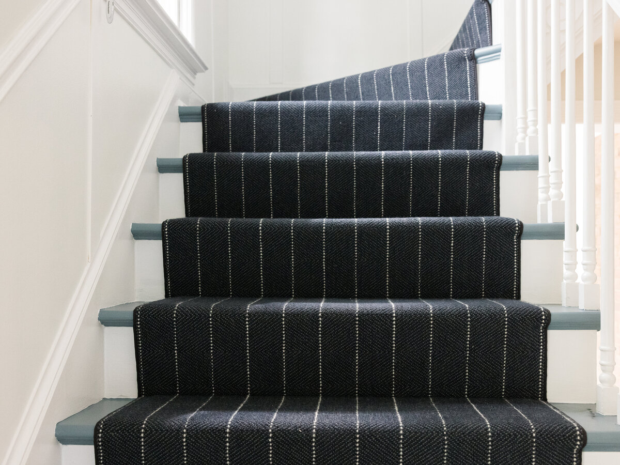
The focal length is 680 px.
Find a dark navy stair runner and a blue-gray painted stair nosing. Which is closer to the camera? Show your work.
Dark navy stair runner: pixel (343, 256), depth ≈ 127.2 cm
Blue-gray painted stair nosing: pixel (556, 316), depth ≈ 113.2 cm
Compare the depths: 113.2 < 127.2
Closer to the camera: blue-gray painted stair nosing
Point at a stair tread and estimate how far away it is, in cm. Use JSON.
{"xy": [585, 415], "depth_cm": 108.0}
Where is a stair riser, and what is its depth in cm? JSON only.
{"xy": [558, 368], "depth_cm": 114.0}
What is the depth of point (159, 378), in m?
1.16
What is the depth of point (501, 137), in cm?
153.1
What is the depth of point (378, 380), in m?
1.14
